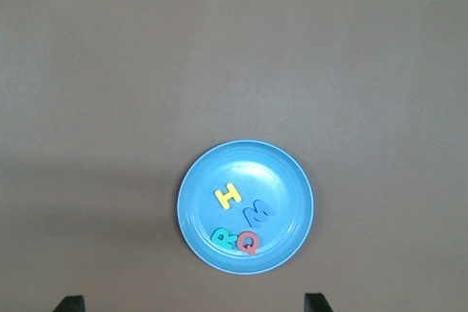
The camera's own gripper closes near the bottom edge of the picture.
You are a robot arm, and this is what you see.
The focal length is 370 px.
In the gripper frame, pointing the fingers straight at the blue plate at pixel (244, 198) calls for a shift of 0.050 meters to the right and 0.036 meters down.
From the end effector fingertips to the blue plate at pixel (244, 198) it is 0.391 meters.
